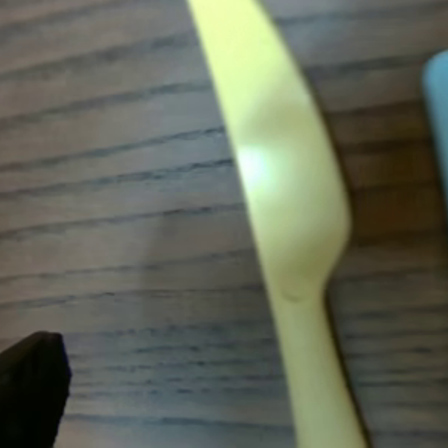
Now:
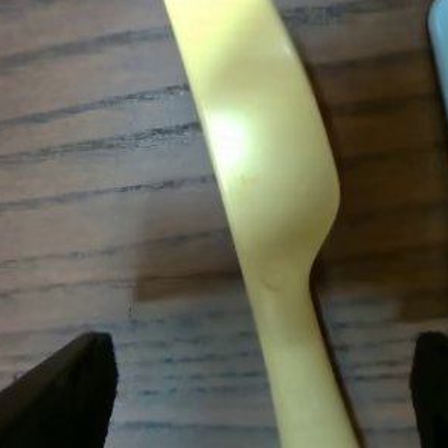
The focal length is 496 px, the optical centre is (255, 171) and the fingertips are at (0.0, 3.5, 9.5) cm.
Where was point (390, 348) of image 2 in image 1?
[396, 357]
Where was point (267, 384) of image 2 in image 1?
[286, 386]
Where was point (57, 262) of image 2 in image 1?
[109, 274]
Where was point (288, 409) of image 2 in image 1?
[304, 410]
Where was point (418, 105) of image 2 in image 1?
[415, 147]
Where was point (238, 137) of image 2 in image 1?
[264, 172]
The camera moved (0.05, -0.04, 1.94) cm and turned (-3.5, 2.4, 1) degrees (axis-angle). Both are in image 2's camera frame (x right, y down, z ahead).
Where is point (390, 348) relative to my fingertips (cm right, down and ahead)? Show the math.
Match in image 1: (396, 357)
Lens distortion: small
Without the rotation = (396, 357) rotated by (3.5, -2.4, -1) degrees = (374, 319)
Parallax in y = 319 − 348 = -29 px
Pixels from centre = 319 − 171 = 148 px
Depth = (focal length × move down − pixels from centre × move ahead) ÷ parallax = (496 × (-0.04) − 148 × 1.94) ÷ (-29) = (-19.84 − 287.12) ÷ (-29) = -306.96 ÷ (-29) = 10.6 cm
Right of the camera = (x − centre x) × depth ÷ focal length = (390 − 255) × 10.6 ÷ 496 = 2.9 cm
Down from the camera = (y − centre y) × depth ÷ focal length = (348 − 171) × 10.6 ÷ 496 = 3.8 cm
Offset = (right, down, depth) − fingertips = (2.9, 3.8, 10.6) − (0.0, 3.5, 9.5) = (2.9, 0.3, 1.1) cm
Would the fingertips close on that exact spot? maybe
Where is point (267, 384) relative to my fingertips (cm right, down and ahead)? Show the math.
Match in image 1: (286, 386)
Lens distortion: small
Without the rotation = (286, 386) rotated by (3.5, -2.4, -1) degrees = (268, 350)
Parallax in y = 350 − 384 = -34 px
Pixels from centre = 350 − 171 = 179 px
Depth = (focal length × move down − pixels from centre × move ahead) ÷ parallax = (496 × (-0.04) − 179 × 1.94) ÷ (-34) = (-19.84 − 347.26) ÷ (-34) = -367.1 ÷ (-34) = 10.8 cm
Right of the camera = (x − centre x) × depth ÷ focal length = (267 − 255) × 10.8 ÷ 496 = 0.3 cm
Down from the camera = (y − centre y) × depth ÷ focal length = (384 − 171) × 10.8 ÷ 496 = 4.6 cm
Offset = (right, down, depth) − fingertips = (0.3, 4.6, 10.8) − (0.0, 3.5, 9.5) = (0.3, 1.1, 1.3) cm
Would the fingertips close on that exact spot? maybe
